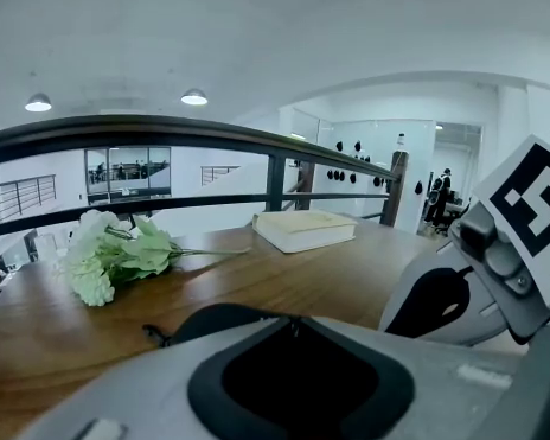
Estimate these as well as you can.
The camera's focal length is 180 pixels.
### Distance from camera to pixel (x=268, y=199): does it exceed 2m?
No.

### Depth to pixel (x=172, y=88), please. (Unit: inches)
It's roughly 134.8in from the lens.

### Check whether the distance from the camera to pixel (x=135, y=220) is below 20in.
Yes.

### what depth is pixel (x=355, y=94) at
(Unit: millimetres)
About 3165mm.

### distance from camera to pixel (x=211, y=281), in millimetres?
It's about 232mm away.

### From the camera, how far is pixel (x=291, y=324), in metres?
Its depth is about 0.094m.

